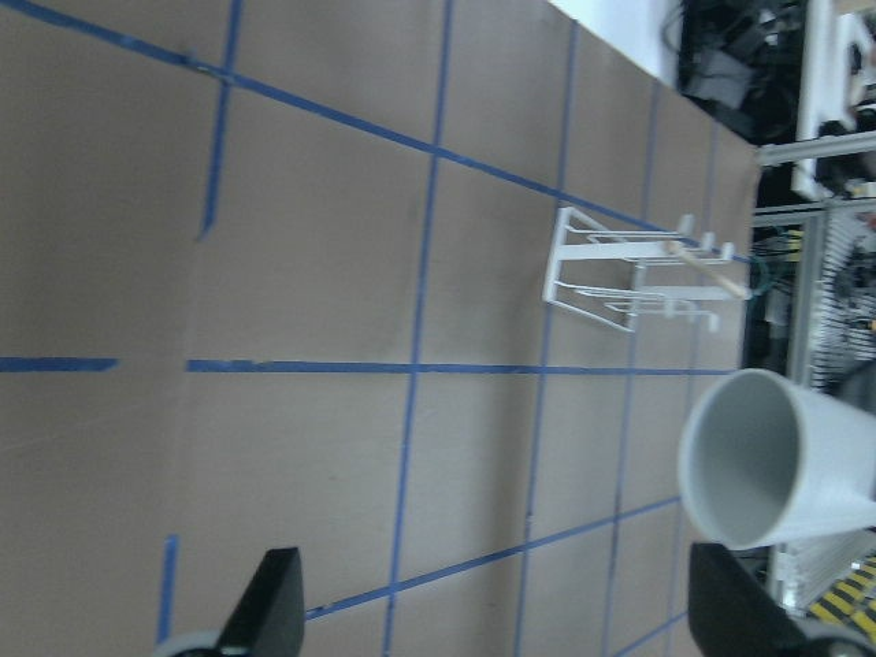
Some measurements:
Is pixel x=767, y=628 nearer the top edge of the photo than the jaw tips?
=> No.
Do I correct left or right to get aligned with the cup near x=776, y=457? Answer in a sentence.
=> To line up with the cup near x=776, y=457, the gripper must shift right.
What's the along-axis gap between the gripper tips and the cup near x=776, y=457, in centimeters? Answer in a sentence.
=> The forward distance from the fingertips along the gripper's pointing direction to the cup near x=776, y=457 is 20.3 cm.
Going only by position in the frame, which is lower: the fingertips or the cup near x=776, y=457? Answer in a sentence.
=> In the frame, the fingertips appear lower than the cup near x=776, y=457.
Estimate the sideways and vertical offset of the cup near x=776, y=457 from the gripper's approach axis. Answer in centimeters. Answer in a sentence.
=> To center the cup near x=776, y=457 on the tool axis, the gripper moves 17.9 cm to the right and 3.8 cm down.
